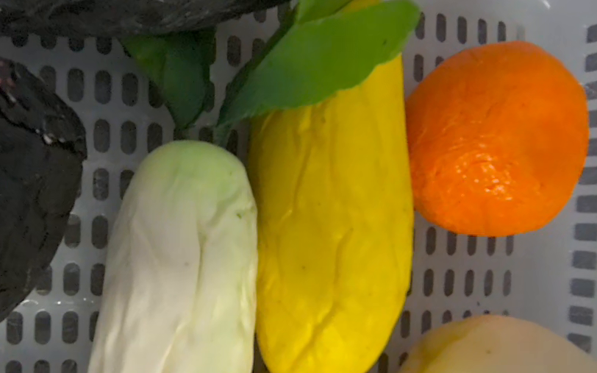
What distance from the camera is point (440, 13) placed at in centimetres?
22.6

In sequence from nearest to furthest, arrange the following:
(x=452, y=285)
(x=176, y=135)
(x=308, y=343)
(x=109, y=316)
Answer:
(x=109, y=316), (x=308, y=343), (x=176, y=135), (x=452, y=285)

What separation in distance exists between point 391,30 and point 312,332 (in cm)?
7.9

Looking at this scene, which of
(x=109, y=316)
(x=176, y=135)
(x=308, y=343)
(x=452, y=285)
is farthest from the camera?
(x=452, y=285)

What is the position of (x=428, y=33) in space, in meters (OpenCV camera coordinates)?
(0.046, -0.055, 0.224)

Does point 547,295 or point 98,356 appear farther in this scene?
point 547,295

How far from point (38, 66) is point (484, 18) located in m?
0.177

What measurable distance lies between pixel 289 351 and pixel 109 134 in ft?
0.298

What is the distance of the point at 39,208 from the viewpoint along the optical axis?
0.114 metres

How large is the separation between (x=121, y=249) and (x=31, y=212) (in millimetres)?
27

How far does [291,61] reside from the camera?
0.462 ft

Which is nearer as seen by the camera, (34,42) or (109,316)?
(109,316)

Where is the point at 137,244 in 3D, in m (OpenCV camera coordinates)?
(-0.043, 0.015, 0.128)

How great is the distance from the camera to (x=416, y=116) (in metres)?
0.185

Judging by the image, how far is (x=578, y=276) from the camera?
228 millimetres

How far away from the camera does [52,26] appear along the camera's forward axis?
0.139 metres

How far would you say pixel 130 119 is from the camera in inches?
6.66

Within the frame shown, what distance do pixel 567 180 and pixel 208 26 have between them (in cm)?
12.3

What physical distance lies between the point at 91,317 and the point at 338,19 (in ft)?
0.390

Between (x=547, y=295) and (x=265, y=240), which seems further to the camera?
(x=547, y=295)

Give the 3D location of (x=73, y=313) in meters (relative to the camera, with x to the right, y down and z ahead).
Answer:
(-0.080, 0.042, 0.161)

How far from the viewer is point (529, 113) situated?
18.0cm

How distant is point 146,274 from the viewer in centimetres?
12.7
